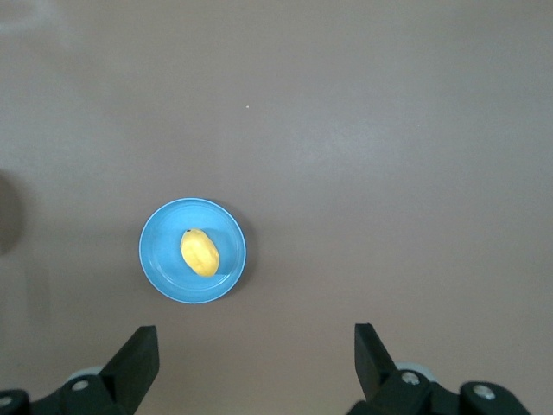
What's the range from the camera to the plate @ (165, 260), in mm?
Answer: Around 630 mm.
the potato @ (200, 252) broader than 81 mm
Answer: No.
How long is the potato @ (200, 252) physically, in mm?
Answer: Around 88 mm.
